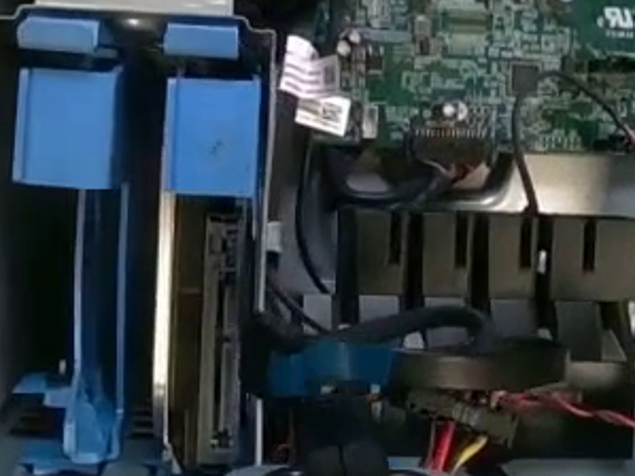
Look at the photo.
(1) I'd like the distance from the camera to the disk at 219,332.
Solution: Around 199 millimeters
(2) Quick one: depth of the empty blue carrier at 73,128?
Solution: Around 184 millimeters
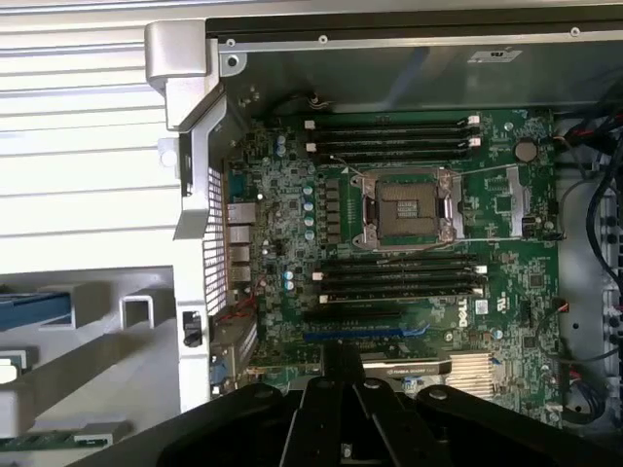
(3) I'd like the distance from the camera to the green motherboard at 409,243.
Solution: Around 359 millimeters
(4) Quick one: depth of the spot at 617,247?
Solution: Around 356 millimeters
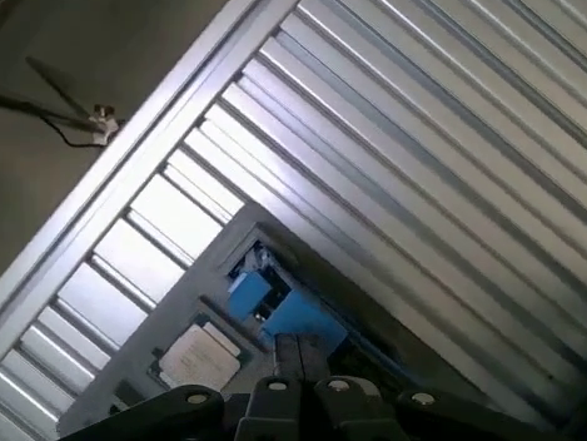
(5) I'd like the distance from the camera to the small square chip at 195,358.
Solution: Around 314 millimeters
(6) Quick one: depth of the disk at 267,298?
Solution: Around 178 millimeters
